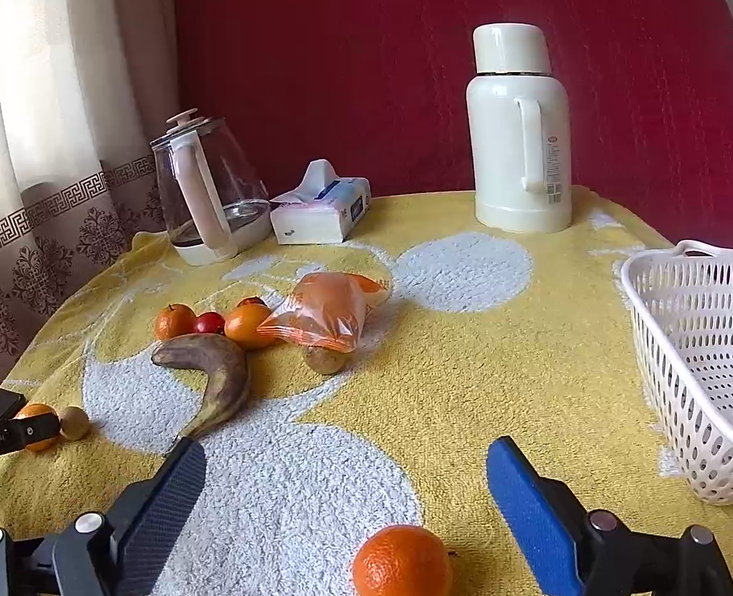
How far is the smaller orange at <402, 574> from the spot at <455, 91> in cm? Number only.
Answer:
96.9
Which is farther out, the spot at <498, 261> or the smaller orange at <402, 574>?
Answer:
spot at <498, 261>
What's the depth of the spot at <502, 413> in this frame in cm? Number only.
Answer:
20.3
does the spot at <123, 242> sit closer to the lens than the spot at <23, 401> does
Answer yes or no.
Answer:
no
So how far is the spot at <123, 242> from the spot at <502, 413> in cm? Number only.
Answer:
87.7
